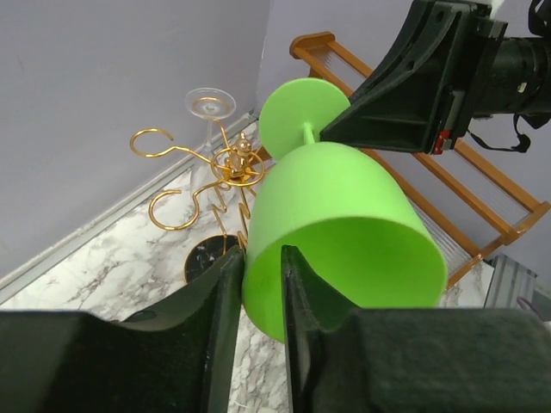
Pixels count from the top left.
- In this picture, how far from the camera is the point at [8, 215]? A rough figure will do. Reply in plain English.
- Close to 512 mm.
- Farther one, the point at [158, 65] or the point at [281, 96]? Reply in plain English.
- My answer is the point at [158, 65].
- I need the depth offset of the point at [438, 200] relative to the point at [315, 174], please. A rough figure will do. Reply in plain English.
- Looks like 534 mm.
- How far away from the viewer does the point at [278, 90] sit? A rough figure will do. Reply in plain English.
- I'd say 250 mm.
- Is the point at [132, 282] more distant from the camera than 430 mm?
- Yes
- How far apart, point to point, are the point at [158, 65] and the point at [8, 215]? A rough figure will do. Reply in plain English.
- Around 343 mm.
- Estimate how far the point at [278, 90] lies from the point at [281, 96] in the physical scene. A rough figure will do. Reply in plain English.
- They're about 5 mm apart.
